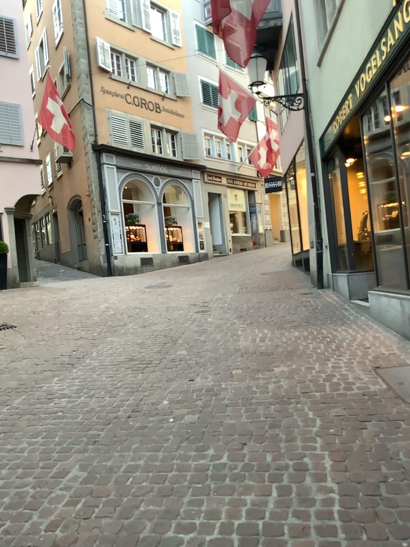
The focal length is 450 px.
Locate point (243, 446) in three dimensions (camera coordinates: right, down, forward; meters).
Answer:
(0.23, 1.07, 2.70)

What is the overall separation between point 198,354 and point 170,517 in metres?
2.79

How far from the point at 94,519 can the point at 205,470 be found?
63 centimetres

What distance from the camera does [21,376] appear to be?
462cm

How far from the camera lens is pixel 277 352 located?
181 inches

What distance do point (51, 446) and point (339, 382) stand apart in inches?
85.9

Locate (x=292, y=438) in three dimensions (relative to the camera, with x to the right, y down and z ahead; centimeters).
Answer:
(53, 103, 273)

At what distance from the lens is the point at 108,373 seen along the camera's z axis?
4.49 meters

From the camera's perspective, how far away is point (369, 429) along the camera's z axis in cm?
274

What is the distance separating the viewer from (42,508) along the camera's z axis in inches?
90.4

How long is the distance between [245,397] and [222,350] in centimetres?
147

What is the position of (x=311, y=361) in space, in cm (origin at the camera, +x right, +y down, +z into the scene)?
(100, 87, 420)

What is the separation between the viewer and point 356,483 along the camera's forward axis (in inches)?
87.1

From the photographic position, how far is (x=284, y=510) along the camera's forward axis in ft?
6.78

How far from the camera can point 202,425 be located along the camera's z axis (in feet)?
10.0

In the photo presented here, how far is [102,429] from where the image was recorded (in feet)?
10.4
